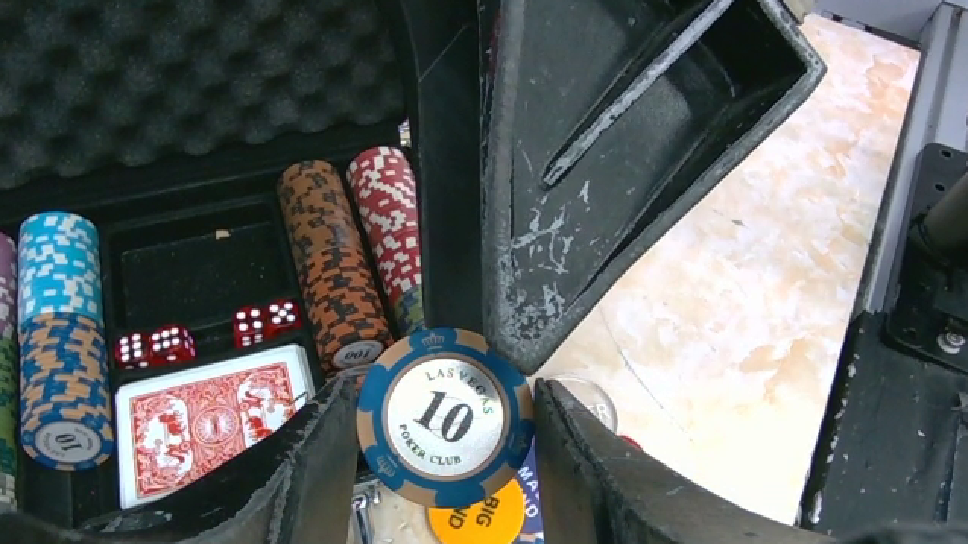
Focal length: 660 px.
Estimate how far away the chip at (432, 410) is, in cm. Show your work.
Real span ~ 3.9 cm
Endpoints: (378, 358), (506, 481)
Apparent span = sqrt((506 - 378)**2 + (481 - 358)**2) = 178 px
Distance from the camera = focal length * real span / apparent span = 660 * 3.9 / 178 = 14.5 cm
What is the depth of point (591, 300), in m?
0.126
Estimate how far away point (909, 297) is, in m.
0.409
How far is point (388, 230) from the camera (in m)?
0.369
